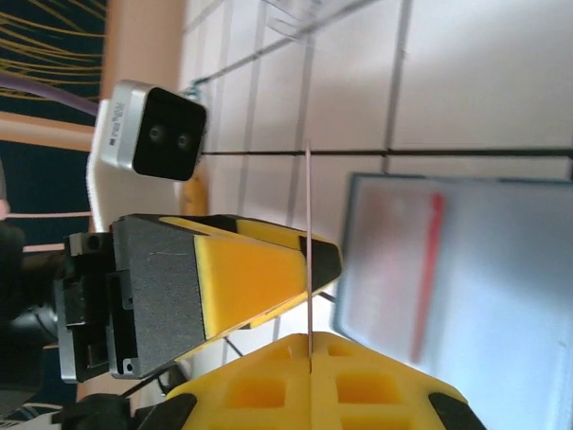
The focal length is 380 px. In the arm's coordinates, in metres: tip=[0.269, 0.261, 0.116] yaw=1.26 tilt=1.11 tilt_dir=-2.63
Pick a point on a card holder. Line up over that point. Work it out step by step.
Card holder: pixel (473, 308)
Where the gripper would land: (504, 328)
Offset right in the image: about -0.014 m
Offset up in the image: about 0.007 m
Image right, in the arm's axes = (cos(yaw), sin(yaw)) = (cos(1.26), sin(1.26)) = (0.306, 0.952)
Image up, in the arm's axes = (-sin(yaw), cos(yaw)) = (-0.952, 0.306)
Move = offset right * image right + offset up * image up = -0.014 * (0.306, 0.952) + 0.007 * (-0.952, 0.306) = (-0.011, -0.011) m
New position = tip + move = (0.269, 0.261) + (-0.011, -0.011) = (0.258, 0.250) m
Distance to move = sqrt((-0.011)^2 + (-0.011)^2) = 0.016 m
Lined up before moving (within 0.02 m)? 0.016 < 0.02, so yes
